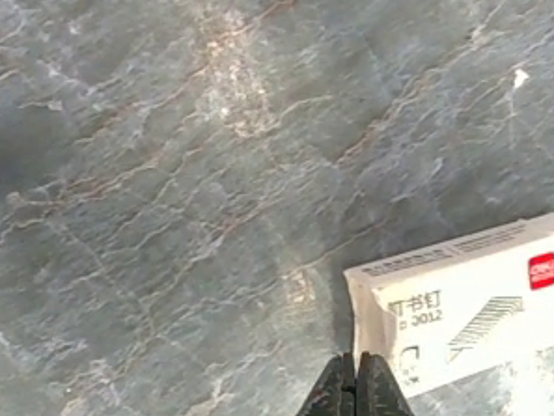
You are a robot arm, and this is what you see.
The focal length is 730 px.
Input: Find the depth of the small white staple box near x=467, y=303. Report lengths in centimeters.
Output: 16.4 cm.
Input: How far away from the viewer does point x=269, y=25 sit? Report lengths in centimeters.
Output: 14.9 cm.
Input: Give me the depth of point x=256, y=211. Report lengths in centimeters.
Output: 15.9 cm.
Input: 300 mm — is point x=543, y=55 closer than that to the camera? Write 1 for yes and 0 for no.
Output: 1
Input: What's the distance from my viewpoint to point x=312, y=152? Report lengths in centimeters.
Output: 15.9 cm.
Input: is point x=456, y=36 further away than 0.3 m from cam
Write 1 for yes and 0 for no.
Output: 0
